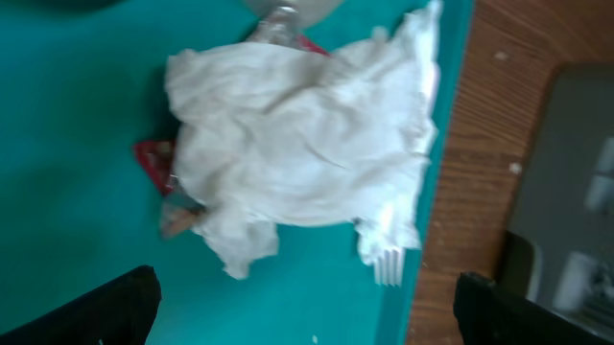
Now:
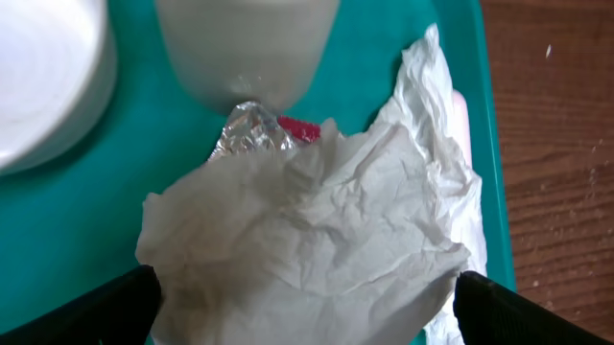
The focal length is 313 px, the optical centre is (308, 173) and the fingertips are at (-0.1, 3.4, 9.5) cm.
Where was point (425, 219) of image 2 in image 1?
[409, 132]
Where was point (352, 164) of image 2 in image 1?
[374, 69]
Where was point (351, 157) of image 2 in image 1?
[377, 63]
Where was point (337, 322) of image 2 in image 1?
[328, 182]
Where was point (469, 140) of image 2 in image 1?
[435, 99]
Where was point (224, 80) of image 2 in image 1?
out of view
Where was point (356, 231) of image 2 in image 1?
[365, 117]
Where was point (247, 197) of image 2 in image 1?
[279, 77]
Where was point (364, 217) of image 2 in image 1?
[374, 108]
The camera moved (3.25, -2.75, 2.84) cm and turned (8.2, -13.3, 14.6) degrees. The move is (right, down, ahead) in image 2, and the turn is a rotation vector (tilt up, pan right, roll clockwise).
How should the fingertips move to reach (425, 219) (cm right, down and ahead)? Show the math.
Match in image 1: (409, 132)
Lens distortion: small
With the camera's turn undone = (409, 132) rotated by (-8.2, 13.3, -14.6) degrees = (485, 139)
Parallax in y = 139 - 219 = -80 px
Pixels from centre = 139 - 173 = -34 px
Depth = (focal length × move down - pixels from centre × move ahead) / parallax = (313 × (-2.75) - (-34) × 2.84) / (-80) = (-860.75 - (-96.56)) / (-80) = -764.19 / (-80) = 9.6 cm
Right of the camera = (x - centre x) × depth / focal length = (425 - 308) × 9.6 / 313 = 3.6 cm
Down from the camera = (y - centre y) × depth / focal length = (219 - 173) × 9.6 / 313 = 1.4 cm
Offset = (right, down, depth) - fingertips = (3.6, 1.4, 9.6) - (-0.1, 3.4, 9.5) = (3.7, -2.0, 0.1) cm
Would closing now pinch that exact spot? maybe
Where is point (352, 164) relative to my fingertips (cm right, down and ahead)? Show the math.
Match in image 1: (374, 69)
Lens distortion: small
With the camera's turn undone = (374, 69) rotated by (-8.2, 13.3, -14.6) degrees = (425, 88)
Parallax in y = 88 - 164 = -76 px
Pixels from centre = 88 - 173 = -85 px
Depth = (focal length × move down - pixels from centre × move ahead) / parallax = (313 × (-2.75) - (-85) × 2.84) / (-76) = (-860.75 - (-241.4)) / (-76) = -619.35 / (-76) = 8.1 cm
Right of the camera = (x - centre x) × depth / focal length = (352 - 308) × 8.1 / 313 = 1.1 cm
Down from the camera = (y - centre y) × depth / focal length = (164 - 173) × 8.1 / 313 = -0.2 cm
Offset = (right, down, depth) - fingertips = (1.1, -0.2, 8.1) - (-0.1, 3.4, 9.5) = (1.2, -3.6, -1.4) cm
Would closing now pinch that exact spot? no
